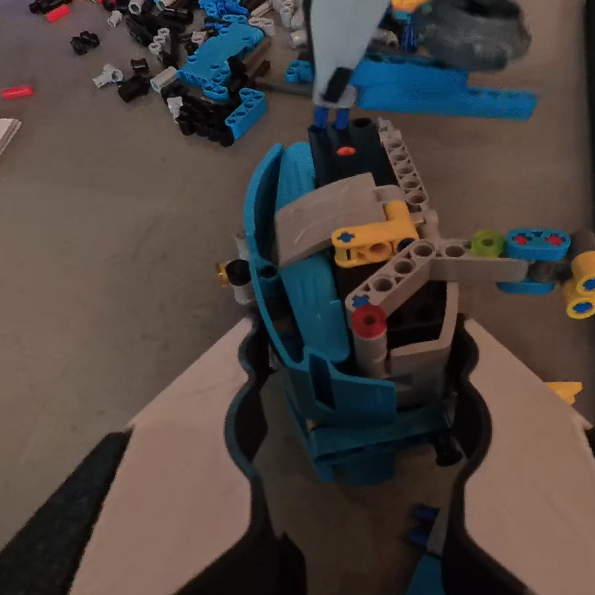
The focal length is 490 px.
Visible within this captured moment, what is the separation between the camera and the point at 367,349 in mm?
110

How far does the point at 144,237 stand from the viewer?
9.85 inches

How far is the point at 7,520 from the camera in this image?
0.580 feet

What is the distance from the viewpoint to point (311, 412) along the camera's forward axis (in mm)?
125

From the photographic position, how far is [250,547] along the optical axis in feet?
0.22

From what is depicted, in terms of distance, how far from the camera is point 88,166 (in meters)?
0.29

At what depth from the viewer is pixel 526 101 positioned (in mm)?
170

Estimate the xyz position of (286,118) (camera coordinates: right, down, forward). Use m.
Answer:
(-0.001, -0.094, 0.292)

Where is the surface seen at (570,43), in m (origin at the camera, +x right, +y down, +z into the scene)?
(0.172, -0.153, 0.306)

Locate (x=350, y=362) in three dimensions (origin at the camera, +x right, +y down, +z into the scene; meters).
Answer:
(0.014, 0.017, 0.118)

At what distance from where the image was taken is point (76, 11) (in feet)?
1.26

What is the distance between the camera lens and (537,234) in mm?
120
